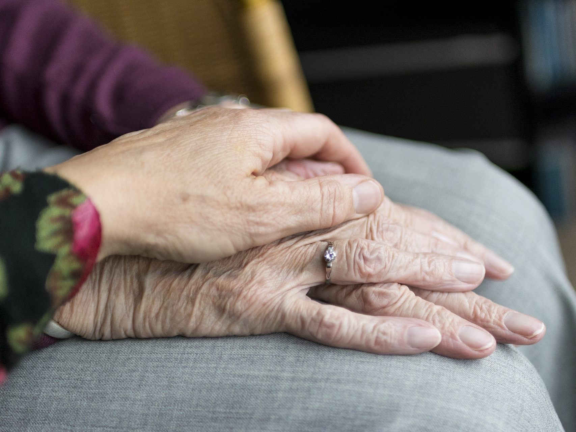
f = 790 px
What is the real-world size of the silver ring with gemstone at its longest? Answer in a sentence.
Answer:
Taking its longest dimension, the silver ring with gemstone measures about 0.02 m.
